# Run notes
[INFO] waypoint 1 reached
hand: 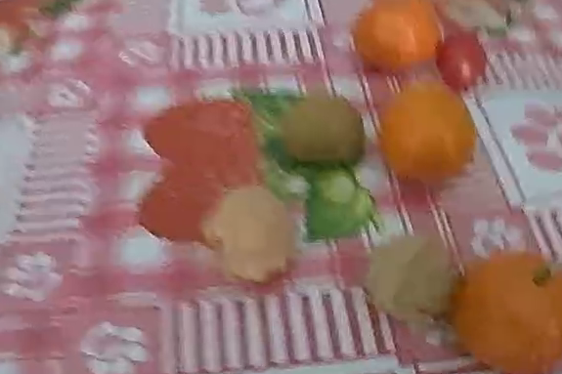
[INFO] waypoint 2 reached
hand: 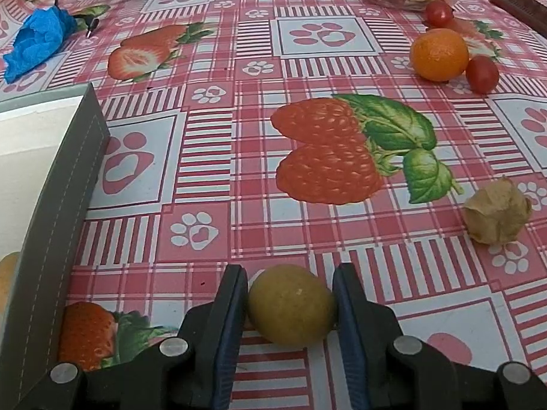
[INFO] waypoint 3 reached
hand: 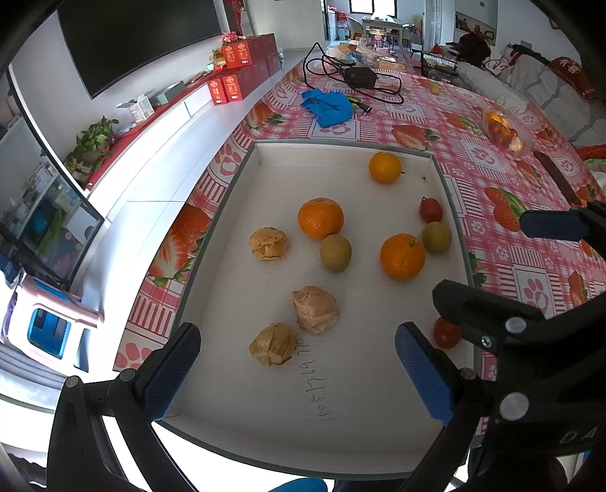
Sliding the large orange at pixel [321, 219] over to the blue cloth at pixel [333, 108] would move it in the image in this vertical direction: up.
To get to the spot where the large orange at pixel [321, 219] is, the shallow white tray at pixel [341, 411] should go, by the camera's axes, 11 millimeters to the left, 133 millimeters up and 50 millimeters forward.
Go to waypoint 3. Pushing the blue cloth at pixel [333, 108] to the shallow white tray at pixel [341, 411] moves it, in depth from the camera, closer
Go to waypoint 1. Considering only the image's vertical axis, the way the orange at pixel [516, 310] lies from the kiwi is down.
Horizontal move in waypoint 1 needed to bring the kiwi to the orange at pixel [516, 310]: right.
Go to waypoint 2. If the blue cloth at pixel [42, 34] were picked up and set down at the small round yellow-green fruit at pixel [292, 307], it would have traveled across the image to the right.
